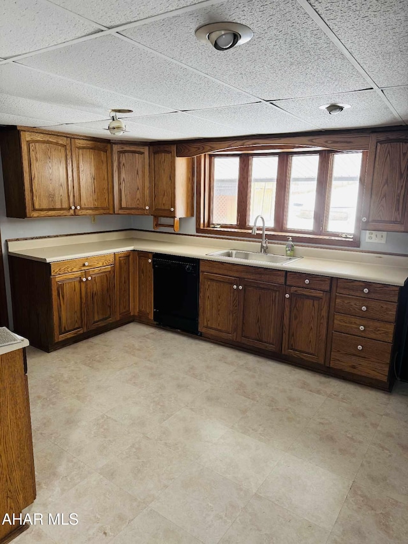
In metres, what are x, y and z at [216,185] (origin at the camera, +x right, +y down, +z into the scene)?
(0.15, -1.01, 4.45)

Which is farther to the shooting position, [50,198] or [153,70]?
[50,198]

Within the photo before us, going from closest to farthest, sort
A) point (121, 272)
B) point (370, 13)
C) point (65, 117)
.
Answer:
1. point (370, 13)
2. point (65, 117)
3. point (121, 272)

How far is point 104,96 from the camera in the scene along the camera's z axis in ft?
7.44

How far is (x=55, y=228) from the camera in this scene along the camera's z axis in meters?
4.17

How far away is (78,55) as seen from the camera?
1.58 metres

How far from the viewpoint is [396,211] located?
299 centimetres

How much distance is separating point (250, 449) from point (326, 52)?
214 centimetres

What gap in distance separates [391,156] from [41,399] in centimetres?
327

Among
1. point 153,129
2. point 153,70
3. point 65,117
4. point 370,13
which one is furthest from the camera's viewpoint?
point 153,129

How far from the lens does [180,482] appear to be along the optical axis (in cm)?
205

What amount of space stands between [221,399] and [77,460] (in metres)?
1.10

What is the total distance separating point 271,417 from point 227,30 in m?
2.33

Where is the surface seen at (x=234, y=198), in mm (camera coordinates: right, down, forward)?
(352, -842, 4312)

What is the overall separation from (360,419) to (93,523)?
6.02ft

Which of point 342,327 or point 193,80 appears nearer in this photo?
point 193,80

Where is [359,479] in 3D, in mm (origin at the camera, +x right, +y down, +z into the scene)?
(859, 1150, 2096)

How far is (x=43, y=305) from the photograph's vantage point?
3578mm

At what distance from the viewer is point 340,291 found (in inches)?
122

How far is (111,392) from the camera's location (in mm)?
2945

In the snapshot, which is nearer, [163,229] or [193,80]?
[193,80]

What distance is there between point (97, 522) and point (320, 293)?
229 centimetres

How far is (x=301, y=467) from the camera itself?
86.0 inches
